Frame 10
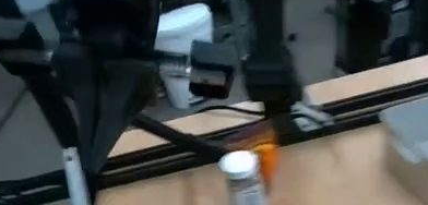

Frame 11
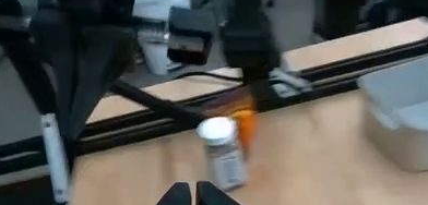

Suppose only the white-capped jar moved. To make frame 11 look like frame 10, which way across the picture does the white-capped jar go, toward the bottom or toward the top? Toward the bottom.
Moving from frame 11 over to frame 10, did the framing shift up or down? Up.
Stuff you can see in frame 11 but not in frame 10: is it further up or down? Down.
